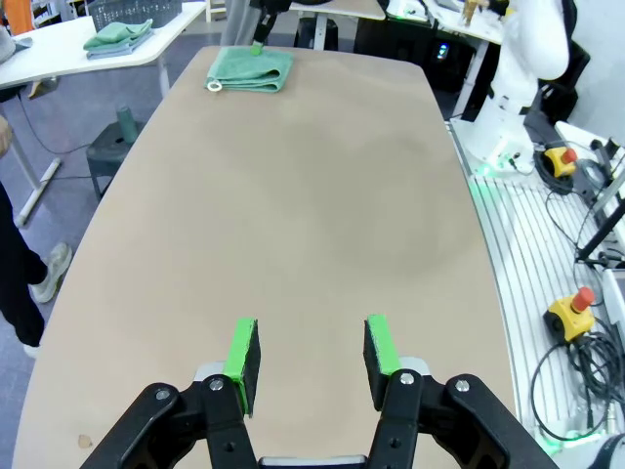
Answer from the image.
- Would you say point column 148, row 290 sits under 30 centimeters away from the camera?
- nope
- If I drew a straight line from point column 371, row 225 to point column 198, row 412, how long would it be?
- roughly 43.0 centimeters
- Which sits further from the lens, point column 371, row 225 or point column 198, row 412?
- point column 371, row 225
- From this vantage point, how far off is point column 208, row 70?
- roughly 75.2 centimeters
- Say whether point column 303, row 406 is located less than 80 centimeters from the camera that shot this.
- yep
